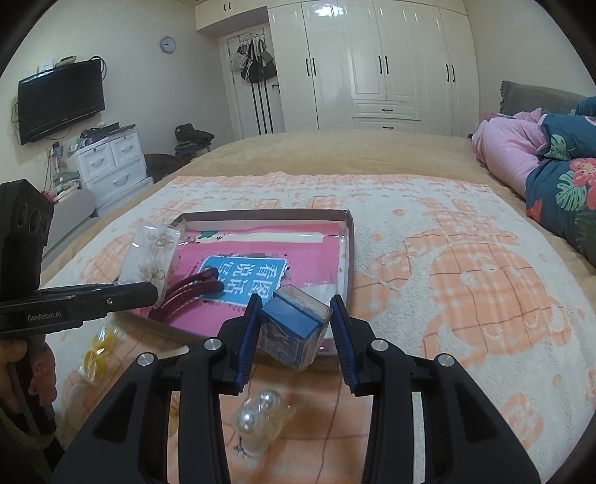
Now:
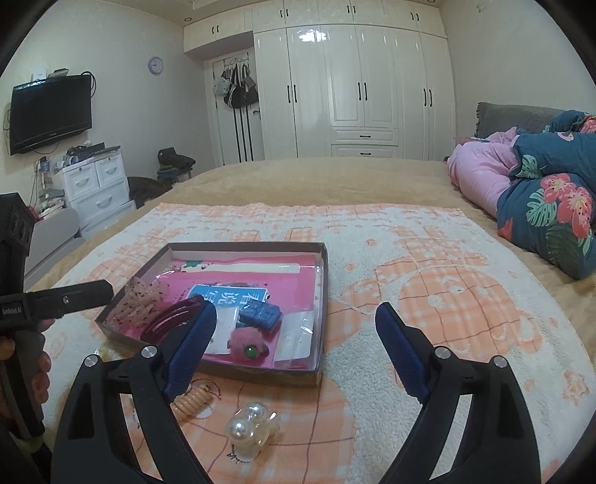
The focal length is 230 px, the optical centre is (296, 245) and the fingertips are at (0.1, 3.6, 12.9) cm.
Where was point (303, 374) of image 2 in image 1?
[323, 358]
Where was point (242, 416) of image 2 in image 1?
[252, 406]
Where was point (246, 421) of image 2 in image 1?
[256, 412]
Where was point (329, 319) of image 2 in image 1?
[354, 295]
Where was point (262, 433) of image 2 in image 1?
[274, 425]
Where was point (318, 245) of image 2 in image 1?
[343, 213]
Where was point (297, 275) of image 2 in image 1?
[319, 245]
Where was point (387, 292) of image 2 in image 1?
[417, 266]
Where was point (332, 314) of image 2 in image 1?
[358, 288]
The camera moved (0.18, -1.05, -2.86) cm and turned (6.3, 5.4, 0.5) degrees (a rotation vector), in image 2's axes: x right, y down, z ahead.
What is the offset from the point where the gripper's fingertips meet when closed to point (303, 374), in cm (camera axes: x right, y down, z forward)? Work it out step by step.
In image 1: (323, 358)
Lens distortion: too large to triangulate
Depth ≈ 17.4 cm
Right of the camera ≈ 0.6 cm
Down from the camera ≈ 11.1 cm
Offset = (right, down, depth) - fingertips = (0.6, 11.1, 17.4) - (0.1, 3.6, 12.9) = (0.5, 7.5, 4.5) cm
Between the fingers? no
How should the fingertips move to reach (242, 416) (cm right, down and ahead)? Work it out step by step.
In image 1: (252, 406)
Lens distortion: too large to triangulate
Depth ≈ 14.0 cm
Right of the camera ≈ -4.2 cm
Down from the camera ≈ 13.5 cm
Offset = (right, down, depth) - fingertips = (-4.2, 13.5, 14.0) - (0.1, 3.6, 12.9) = (-4.3, 9.9, 1.1) cm
Between the fingers? no
